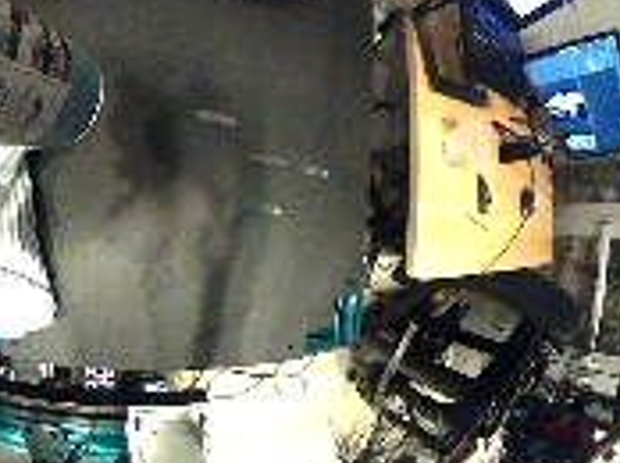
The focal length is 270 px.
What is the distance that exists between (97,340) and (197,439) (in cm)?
25.5

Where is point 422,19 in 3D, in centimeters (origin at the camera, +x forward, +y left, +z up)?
(52.5, -28.5, 52.9)

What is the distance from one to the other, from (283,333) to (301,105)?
327 mm

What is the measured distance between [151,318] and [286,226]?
20.7 centimetres

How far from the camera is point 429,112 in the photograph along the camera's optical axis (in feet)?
1.738

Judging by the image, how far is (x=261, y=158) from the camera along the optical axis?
34.0 cm

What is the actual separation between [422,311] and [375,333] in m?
0.374

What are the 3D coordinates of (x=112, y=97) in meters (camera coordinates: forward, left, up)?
(0.244, 0.231, 0.155)

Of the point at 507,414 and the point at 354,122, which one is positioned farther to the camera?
the point at 507,414

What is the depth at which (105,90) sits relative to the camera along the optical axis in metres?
0.239

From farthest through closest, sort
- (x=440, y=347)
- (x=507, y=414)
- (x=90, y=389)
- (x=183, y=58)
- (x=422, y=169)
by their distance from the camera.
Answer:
1. (x=440, y=347)
2. (x=507, y=414)
3. (x=422, y=169)
4. (x=90, y=389)
5. (x=183, y=58)

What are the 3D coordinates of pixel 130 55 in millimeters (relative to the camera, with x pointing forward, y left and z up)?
(248, 221, 216)

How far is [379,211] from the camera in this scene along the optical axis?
1382mm

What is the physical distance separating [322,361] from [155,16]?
153.2 centimetres

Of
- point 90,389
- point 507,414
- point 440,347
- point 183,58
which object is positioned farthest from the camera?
point 440,347

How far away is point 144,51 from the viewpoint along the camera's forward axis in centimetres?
25.6

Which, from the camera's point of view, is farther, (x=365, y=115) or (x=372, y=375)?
(x=372, y=375)

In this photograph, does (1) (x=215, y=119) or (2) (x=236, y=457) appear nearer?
(1) (x=215, y=119)

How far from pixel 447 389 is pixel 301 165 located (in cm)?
87.2

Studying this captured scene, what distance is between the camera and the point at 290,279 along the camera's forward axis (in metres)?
0.365

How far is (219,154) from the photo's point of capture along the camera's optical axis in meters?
0.313

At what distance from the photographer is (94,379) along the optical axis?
1.100 feet

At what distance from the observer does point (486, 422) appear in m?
0.612
